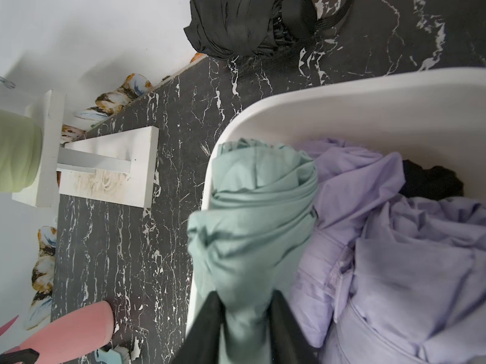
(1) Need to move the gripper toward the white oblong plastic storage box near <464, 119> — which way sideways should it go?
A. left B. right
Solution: B
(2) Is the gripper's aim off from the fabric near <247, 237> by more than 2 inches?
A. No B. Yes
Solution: A
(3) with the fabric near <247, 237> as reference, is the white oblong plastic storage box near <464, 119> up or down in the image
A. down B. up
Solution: B
